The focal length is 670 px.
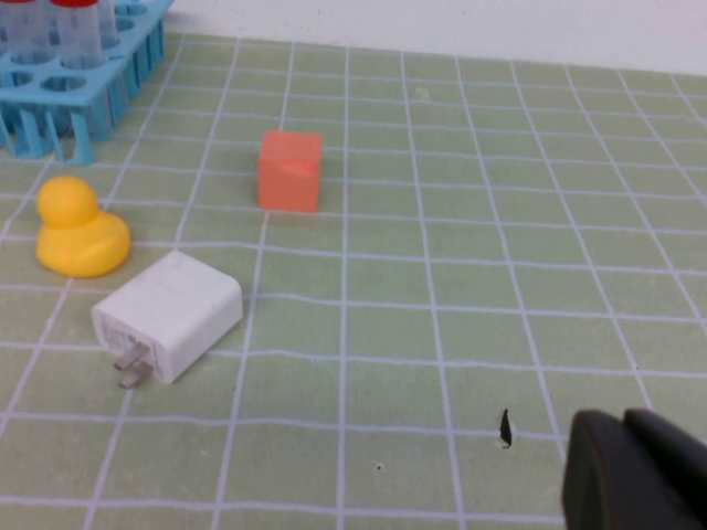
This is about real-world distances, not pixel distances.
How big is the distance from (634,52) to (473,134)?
213 millimetres

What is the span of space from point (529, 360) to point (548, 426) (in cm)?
4.1

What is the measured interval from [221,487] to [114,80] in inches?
12.53

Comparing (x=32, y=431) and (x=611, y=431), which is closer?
(x=611, y=431)

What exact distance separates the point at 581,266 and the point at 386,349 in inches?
5.69

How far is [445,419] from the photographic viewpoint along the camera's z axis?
0.314m

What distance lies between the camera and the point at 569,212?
1.478 feet

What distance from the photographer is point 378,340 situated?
1.141ft

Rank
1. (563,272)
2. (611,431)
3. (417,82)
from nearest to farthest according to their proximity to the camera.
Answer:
(611,431) → (563,272) → (417,82)

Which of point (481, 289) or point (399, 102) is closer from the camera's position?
point (481, 289)

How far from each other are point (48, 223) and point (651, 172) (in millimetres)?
410

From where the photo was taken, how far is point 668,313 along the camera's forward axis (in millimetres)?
382

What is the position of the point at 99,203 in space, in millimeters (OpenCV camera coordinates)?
(-152, -43, 418)

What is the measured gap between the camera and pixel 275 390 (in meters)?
0.318

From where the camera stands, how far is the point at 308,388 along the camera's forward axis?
32.1 centimetres

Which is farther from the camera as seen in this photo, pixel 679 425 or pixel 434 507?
pixel 679 425

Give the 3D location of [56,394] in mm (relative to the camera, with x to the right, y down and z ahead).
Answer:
(-131, 56, 307)

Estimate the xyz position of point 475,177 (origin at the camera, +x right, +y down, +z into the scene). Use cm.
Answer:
(9.3, -6.8, 47.5)

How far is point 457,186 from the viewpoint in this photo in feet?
1.525

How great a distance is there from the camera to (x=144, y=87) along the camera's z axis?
53.7 cm

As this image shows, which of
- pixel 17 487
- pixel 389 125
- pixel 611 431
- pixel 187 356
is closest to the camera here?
pixel 611 431

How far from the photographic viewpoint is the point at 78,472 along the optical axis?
0.912ft

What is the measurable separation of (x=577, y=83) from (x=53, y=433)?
51.5 cm
